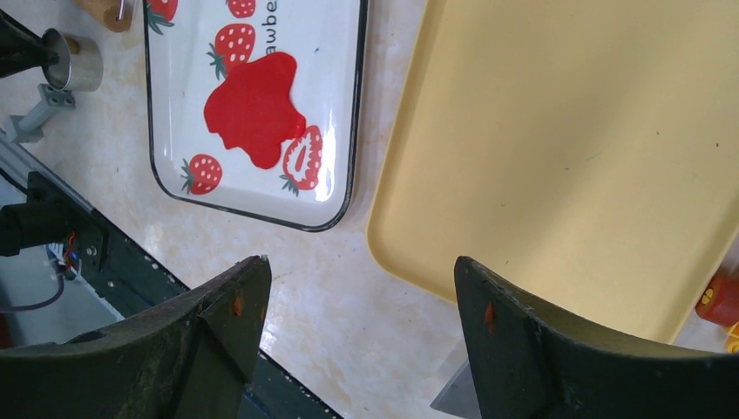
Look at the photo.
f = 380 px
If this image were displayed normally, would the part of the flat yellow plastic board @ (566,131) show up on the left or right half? Right
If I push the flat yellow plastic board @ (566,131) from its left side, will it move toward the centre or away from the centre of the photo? Away from the centre
